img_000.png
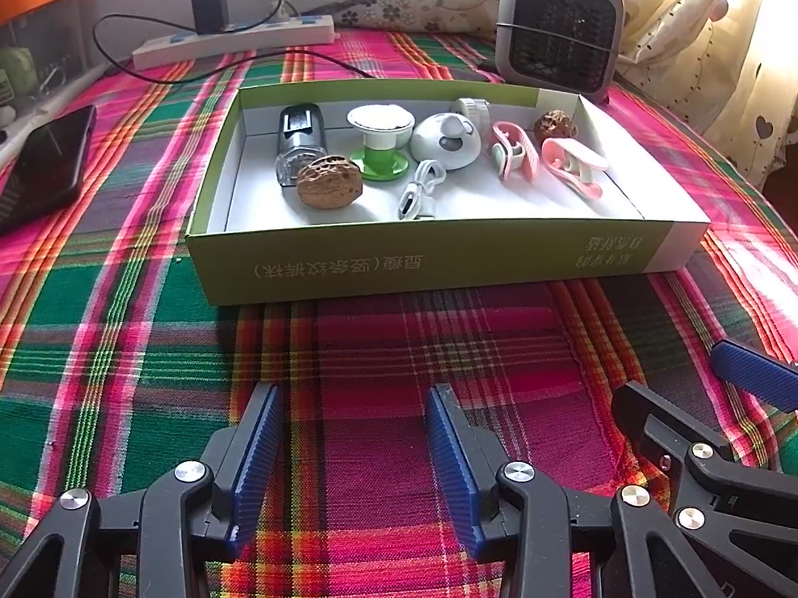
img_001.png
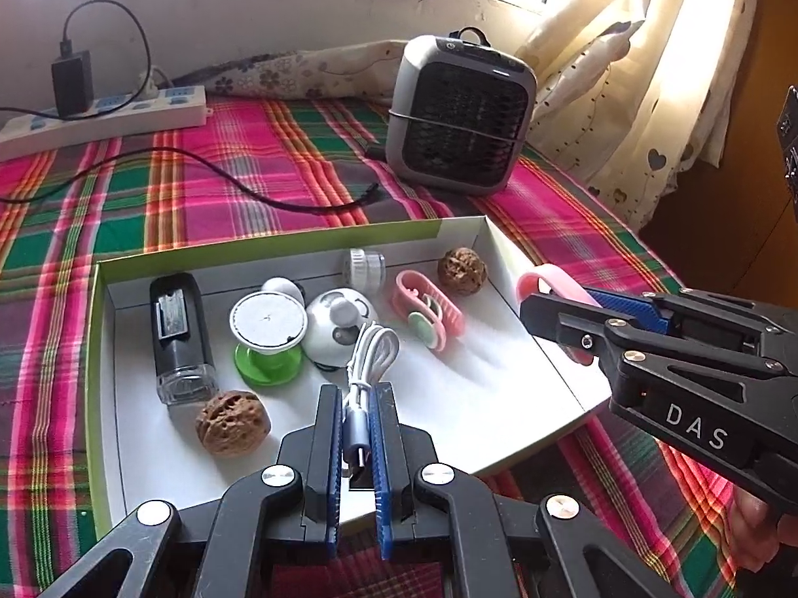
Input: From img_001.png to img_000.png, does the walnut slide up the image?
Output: yes
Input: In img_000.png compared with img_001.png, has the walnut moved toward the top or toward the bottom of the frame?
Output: toward the top
